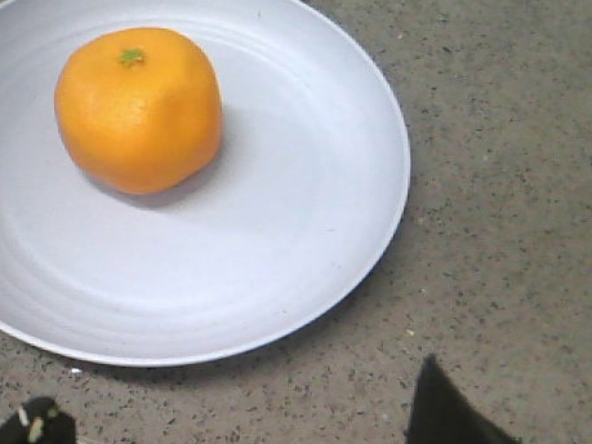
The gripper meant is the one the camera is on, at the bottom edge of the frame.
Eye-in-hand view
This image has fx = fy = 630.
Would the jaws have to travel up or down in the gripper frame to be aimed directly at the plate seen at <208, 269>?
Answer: Down
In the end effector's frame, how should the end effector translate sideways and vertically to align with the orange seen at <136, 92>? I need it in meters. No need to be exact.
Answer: Left 0.04 meters, then up 0.05 meters
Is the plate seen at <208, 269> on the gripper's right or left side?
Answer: Left
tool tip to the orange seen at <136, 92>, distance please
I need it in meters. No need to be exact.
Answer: Around 0.18 meters
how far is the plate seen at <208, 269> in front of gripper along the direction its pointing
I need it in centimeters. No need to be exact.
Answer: Around 17 centimeters
